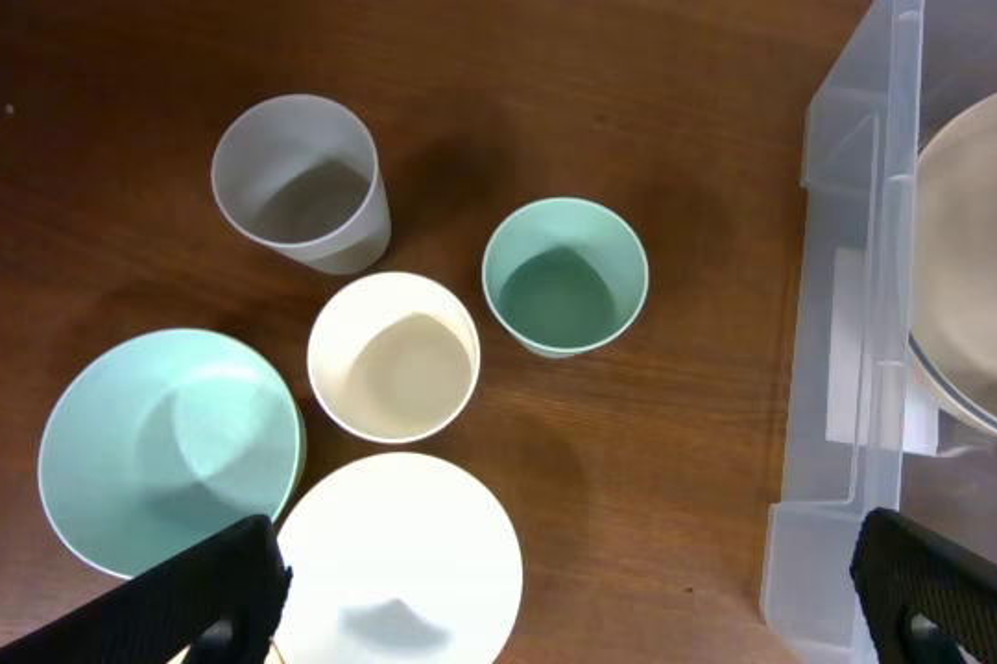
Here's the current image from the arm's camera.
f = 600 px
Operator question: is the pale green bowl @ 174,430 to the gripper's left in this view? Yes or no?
yes
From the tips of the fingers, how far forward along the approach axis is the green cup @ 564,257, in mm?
Still 267 millimeters.
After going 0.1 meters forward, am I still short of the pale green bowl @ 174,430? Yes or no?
yes
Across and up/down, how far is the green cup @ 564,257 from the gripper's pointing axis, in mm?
The sideways and vertical offset from the gripper's axis to the green cup @ 564,257 is 7 millimeters to the left and 43 millimeters down.
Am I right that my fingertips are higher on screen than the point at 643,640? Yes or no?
Yes.
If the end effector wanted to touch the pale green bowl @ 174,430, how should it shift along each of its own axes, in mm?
The gripper should go 223 millimeters to the left, 121 millimeters down and 201 millimeters forward.
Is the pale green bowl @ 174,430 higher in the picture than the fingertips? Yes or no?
Yes.
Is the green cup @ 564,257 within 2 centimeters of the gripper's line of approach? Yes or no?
no
